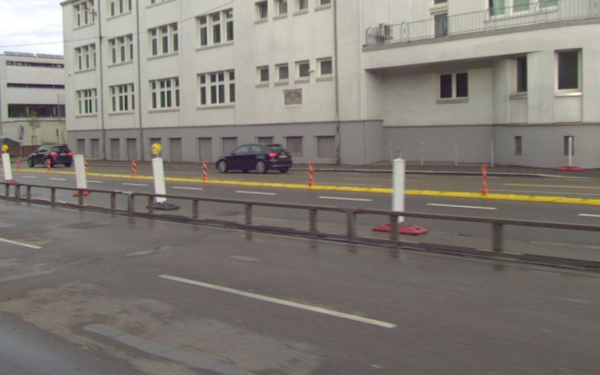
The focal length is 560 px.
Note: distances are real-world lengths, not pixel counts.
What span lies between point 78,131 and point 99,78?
584 centimetres

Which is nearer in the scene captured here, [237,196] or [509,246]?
[509,246]

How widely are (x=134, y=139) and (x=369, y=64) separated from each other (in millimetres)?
21638

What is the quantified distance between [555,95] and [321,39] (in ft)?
38.7

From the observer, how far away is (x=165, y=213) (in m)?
13.8

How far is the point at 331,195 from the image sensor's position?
52.2 ft

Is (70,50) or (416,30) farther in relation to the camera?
(70,50)

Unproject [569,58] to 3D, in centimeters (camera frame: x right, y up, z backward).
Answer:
(1082, 510, -2352)

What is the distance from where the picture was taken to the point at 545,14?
77.6 feet

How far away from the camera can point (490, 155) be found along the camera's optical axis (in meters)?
26.9

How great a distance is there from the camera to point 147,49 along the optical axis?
133 feet

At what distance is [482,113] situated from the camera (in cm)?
2689

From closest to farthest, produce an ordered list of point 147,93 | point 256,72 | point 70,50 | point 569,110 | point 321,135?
1. point 569,110
2. point 321,135
3. point 256,72
4. point 147,93
5. point 70,50

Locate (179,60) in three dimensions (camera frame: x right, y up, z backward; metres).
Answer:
(-8.31, 8.51, -37.91)

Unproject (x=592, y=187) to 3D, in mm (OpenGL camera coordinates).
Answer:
(9217, 49, -18869)

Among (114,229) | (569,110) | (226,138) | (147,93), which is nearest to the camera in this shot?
(114,229)

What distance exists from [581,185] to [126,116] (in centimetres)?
3304

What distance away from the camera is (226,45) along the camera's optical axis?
116 ft

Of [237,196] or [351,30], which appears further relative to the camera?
[351,30]

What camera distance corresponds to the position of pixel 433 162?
93.9 feet

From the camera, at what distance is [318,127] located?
3061 cm

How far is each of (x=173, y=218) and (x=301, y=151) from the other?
18830mm

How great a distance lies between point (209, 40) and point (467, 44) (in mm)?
17409
